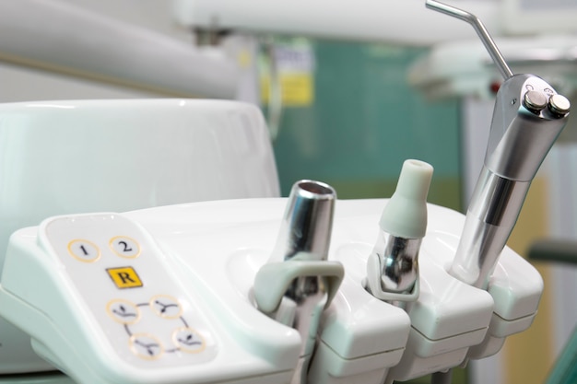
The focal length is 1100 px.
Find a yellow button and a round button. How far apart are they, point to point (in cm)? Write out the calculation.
Yellow button: pixel (124, 277), depth ≈ 55.1 cm
Round button: pixel (123, 311), depth ≈ 52.8 cm
Offset across the image ≈ 1.5 cm
Depth offset = 55.1 - 52.8 = 2.3 cm
Distance = sqrt(offset across the image^2 + depth offset^2) = sqrt(1.5^2 + 2.3^2) = 2.7 cm
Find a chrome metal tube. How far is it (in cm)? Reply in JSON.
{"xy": [488, 226], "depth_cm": 59.7}
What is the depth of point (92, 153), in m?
0.676
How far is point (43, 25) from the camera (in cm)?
81.3
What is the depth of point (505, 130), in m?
0.558
